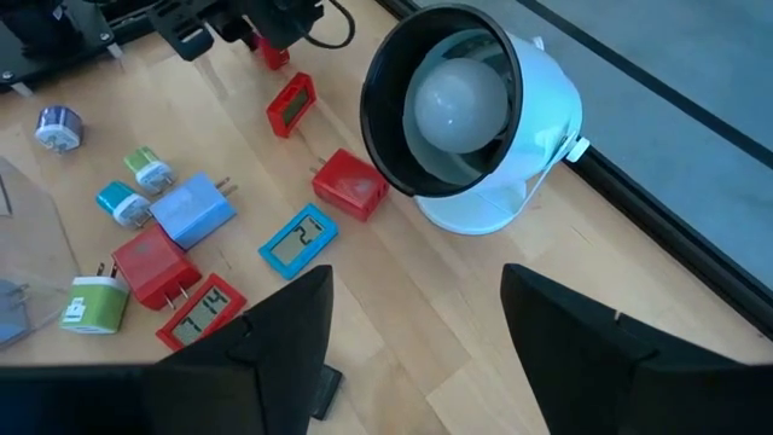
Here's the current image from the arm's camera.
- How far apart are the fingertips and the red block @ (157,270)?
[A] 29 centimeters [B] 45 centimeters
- A
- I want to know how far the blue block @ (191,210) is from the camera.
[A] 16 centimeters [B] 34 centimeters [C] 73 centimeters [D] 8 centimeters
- B
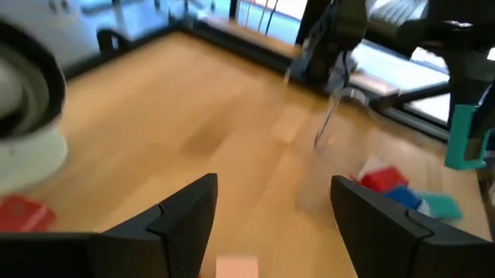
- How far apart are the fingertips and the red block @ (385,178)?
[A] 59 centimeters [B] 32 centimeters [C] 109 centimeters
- B
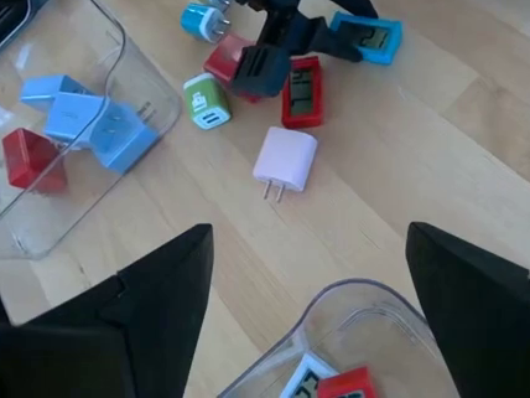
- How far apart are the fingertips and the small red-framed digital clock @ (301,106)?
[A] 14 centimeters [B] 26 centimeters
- B
